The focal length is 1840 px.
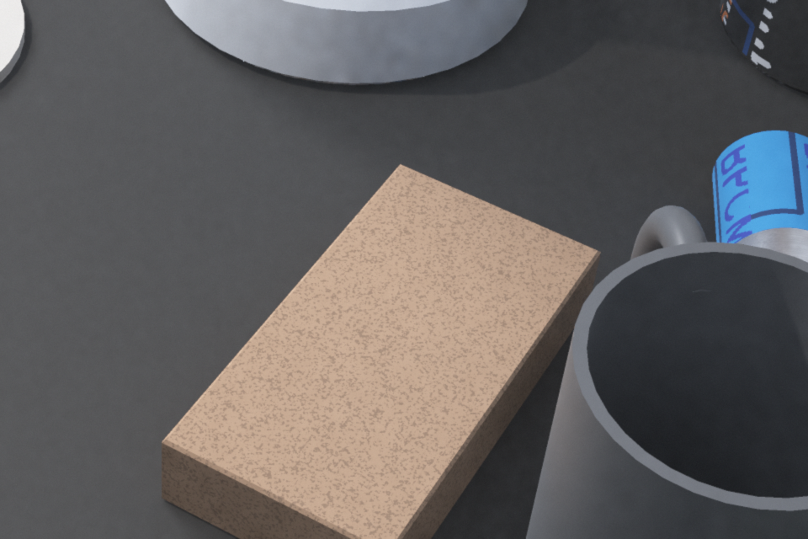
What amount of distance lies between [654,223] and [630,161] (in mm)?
117

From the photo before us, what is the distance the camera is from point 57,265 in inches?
19.42

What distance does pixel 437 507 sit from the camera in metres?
0.43

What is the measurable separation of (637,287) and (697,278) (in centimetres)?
1.5

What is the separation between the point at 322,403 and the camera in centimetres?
43.8

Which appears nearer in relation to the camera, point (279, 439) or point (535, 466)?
point (279, 439)

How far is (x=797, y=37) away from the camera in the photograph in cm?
55.7

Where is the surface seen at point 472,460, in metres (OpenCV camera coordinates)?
(0.017, 0.046, 0.446)

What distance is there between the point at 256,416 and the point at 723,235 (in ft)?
0.47

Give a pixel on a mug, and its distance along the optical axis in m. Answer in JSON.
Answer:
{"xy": [683, 397], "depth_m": 0.434}

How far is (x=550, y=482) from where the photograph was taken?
15.56 inches

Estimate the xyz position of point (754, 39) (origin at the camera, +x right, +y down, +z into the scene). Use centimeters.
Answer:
(10.8, -7.1, 57.0)

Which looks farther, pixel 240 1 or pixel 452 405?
pixel 240 1

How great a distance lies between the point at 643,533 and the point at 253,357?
0.392 feet

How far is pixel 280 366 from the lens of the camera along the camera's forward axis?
0.45m

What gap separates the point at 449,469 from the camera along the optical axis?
429mm

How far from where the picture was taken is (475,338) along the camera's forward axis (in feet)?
1.50
